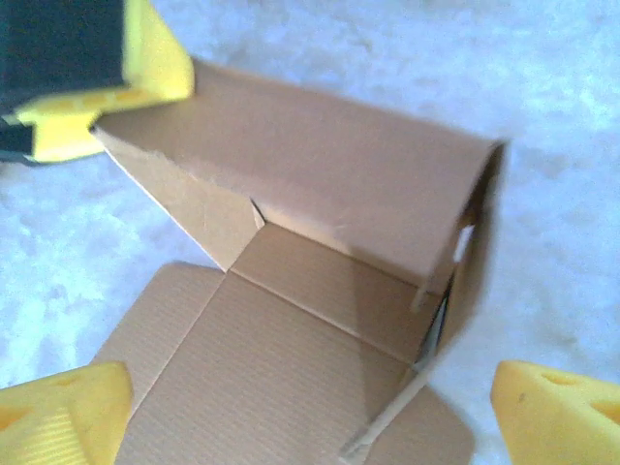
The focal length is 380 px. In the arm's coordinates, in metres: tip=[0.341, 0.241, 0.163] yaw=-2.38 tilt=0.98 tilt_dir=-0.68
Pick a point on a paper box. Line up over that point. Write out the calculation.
Paper box: at (321, 194)
Spot straight below the gripper: (361, 421)
Error right in the image ≈ 0.003 m
Error up in the image ≈ 0.057 m
Image right, in the arm's axes = (cos(yaw), sin(yaw)) = (cos(-2.38), sin(-2.38)) = (-0.724, -0.690)
Image up, in the arm's axes = (-sin(yaw), cos(yaw)) = (0.690, -0.724)
Move = error right * image right + error up * image up = 0.003 * (-0.724, -0.690) + 0.057 * (0.690, -0.724) = (0.037, -0.043) m
New position = tip + move = (0.341, 0.241) + (0.037, -0.043) = (0.378, 0.198) m
Length of the move = sqrt(0.037^2 + (-0.043)^2) = 0.057 m
Lined up before moving (within 0.02 m)? 0.057 >= 0.02, so no
